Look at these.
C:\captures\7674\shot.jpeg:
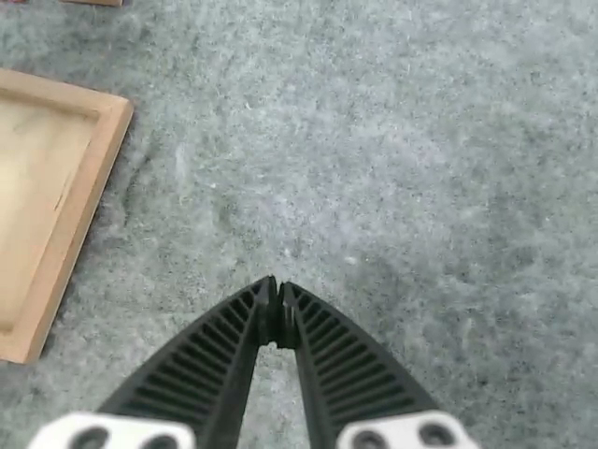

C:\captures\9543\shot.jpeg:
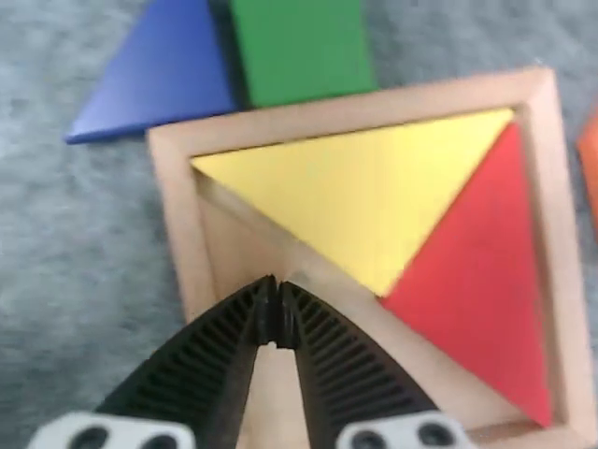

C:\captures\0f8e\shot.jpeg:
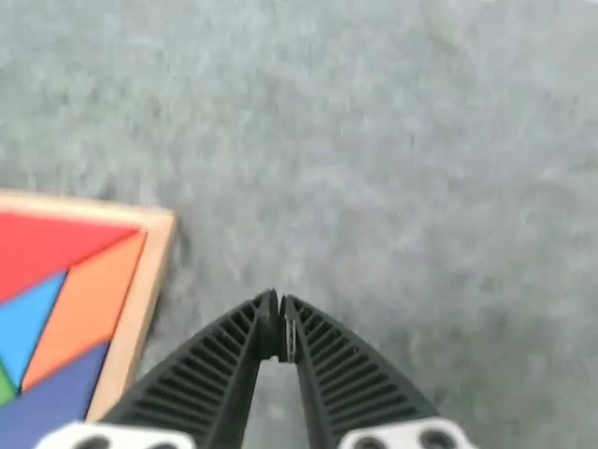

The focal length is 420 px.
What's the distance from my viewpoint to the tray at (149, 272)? 18.4cm.
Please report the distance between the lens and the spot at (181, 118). 24.9cm.
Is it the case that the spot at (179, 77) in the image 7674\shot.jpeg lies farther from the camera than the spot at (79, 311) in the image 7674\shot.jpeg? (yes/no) Yes.
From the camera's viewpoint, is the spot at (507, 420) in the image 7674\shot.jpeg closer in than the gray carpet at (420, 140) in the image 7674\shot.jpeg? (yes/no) Yes.
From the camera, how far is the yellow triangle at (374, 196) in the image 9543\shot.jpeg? 13.2cm.
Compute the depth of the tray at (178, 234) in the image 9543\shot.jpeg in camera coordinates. 12.6cm.
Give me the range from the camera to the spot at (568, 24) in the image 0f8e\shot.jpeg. 35.7cm.
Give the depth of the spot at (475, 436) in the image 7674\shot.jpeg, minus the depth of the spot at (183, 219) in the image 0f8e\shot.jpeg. -3.7cm.
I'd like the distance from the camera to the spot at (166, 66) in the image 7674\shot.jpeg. 21.7cm.
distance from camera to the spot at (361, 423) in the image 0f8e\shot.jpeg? 8.1cm.
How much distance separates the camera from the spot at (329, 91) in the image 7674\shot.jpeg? 21.5cm.
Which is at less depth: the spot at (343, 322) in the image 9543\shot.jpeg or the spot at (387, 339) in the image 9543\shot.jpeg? The spot at (343, 322) in the image 9543\shot.jpeg.
